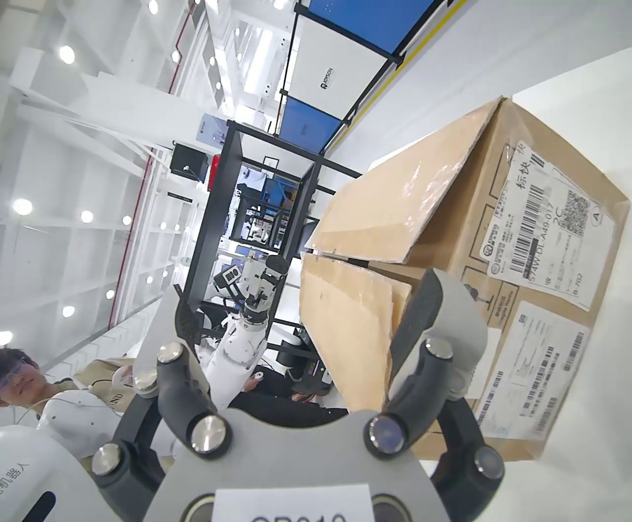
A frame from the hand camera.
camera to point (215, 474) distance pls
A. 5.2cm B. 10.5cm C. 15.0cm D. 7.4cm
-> A. 5.2cm
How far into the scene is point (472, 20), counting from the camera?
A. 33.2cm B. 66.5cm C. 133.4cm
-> C. 133.4cm
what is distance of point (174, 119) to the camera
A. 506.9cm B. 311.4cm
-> B. 311.4cm
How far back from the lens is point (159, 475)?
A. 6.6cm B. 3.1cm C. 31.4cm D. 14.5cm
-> A. 6.6cm
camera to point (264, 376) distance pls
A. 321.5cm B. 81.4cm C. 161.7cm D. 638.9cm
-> C. 161.7cm
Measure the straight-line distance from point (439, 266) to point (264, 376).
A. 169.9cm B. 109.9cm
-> A. 169.9cm
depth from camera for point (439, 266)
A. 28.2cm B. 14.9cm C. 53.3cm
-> B. 14.9cm
